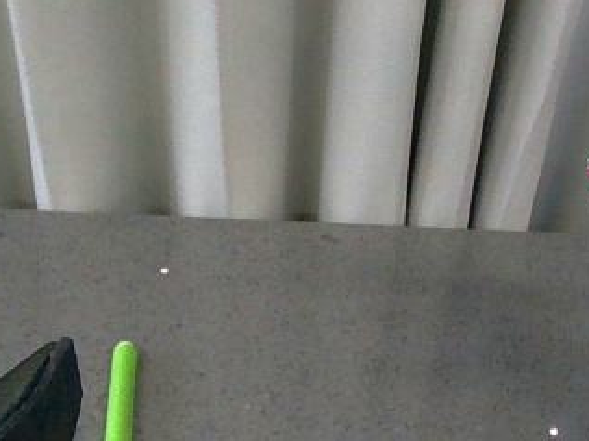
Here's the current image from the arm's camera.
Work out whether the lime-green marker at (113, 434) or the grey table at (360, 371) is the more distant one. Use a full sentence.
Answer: Between the lime-green marker at (113, 434) and the grey table at (360, 371), the object deeper in the scene is the grey table.
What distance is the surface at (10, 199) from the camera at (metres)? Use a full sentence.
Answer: The z-distance from the camera to the surface at (10, 199) is 0.711 metres.
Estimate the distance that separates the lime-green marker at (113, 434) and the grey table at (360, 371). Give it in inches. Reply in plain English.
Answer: Straight-line distance, the lime-green marker at (113, 434) to the grey table at (360, 371): 6.6 inches.
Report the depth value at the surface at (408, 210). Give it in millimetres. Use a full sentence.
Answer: Relative to the camera, the surface at (408, 210) sits at a depth of 678 millimetres.
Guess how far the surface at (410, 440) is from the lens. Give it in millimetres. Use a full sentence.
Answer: Along the camera's viewing axis, the surface at (410, 440) is 453 millimetres out.
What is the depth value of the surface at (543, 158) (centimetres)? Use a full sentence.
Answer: The estimated depth of the surface at (543, 158) from the camera is 65.1 centimetres.
